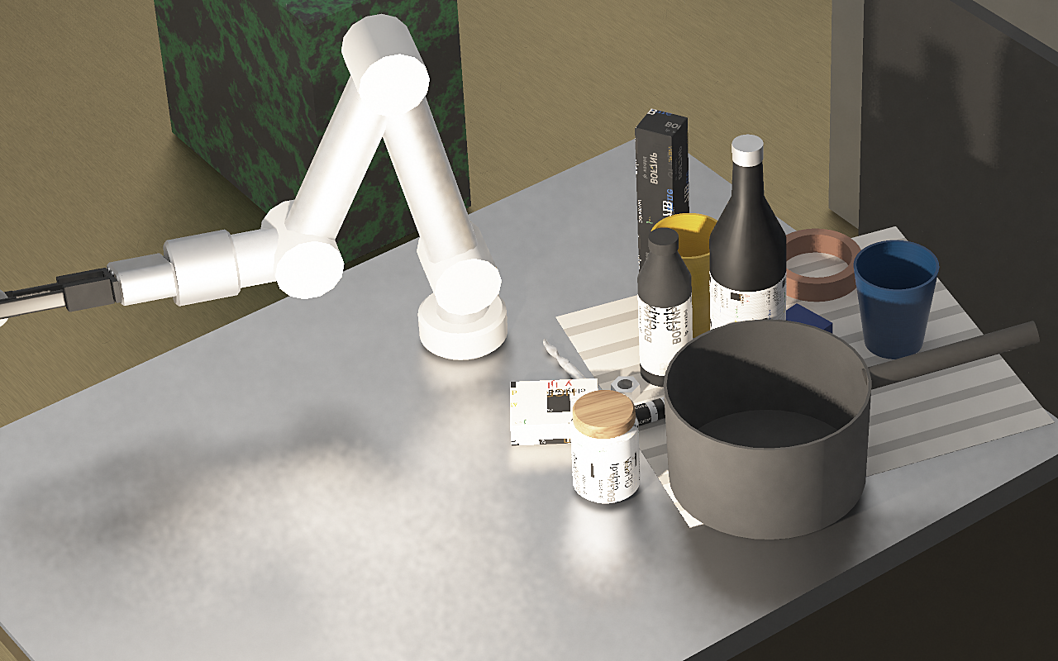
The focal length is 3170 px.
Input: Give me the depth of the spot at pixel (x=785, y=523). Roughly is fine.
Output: 303 cm
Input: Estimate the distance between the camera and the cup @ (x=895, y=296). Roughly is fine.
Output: 319 cm
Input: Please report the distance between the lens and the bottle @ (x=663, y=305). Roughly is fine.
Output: 317 cm
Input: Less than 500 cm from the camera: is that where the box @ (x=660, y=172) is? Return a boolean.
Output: true
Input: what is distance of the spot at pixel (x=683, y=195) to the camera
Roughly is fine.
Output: 332 cm
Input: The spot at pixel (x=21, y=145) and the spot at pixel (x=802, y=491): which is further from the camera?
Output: the spot at pixel (x=21, y=145)
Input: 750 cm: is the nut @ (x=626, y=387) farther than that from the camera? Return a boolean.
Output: false
